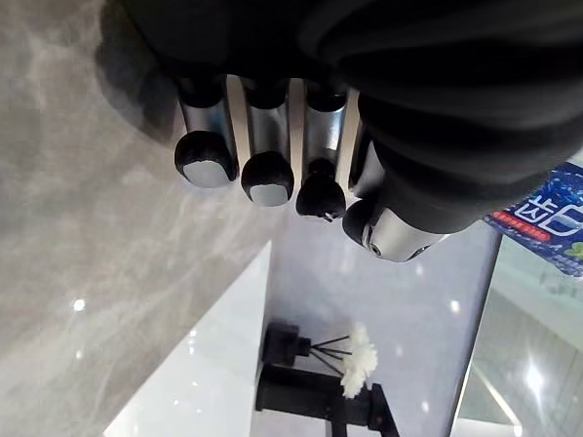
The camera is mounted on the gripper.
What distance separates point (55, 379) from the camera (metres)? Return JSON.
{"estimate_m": 0.08}
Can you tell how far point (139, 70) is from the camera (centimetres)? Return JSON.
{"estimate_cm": 9}
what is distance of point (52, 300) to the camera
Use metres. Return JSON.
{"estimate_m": 0.08}
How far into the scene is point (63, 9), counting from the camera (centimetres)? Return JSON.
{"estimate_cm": 6}
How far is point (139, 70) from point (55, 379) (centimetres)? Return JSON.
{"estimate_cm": 9}
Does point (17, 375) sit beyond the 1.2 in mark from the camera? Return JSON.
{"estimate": true}
